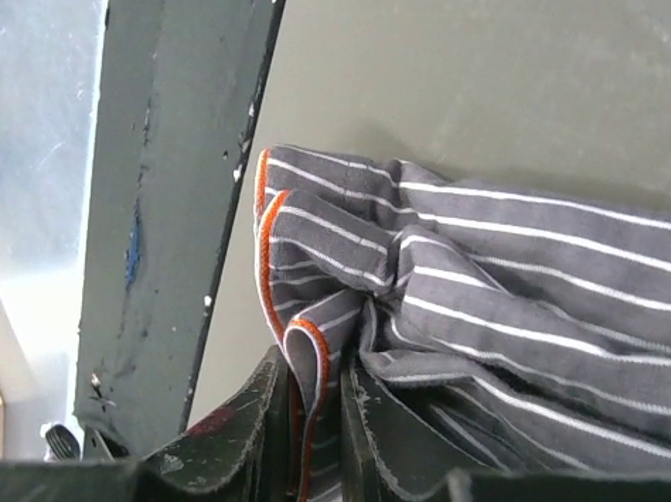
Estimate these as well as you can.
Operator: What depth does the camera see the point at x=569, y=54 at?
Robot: Roughly 10.8cm
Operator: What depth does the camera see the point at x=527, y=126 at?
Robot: Roughly 11.5cm
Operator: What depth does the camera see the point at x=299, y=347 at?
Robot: Roughly 12.1cm
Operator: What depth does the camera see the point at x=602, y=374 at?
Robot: Roughly 9.3cm
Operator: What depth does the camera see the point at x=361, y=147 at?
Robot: Roughly 15.0cm
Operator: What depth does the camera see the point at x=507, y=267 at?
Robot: Roughly 11.2cm
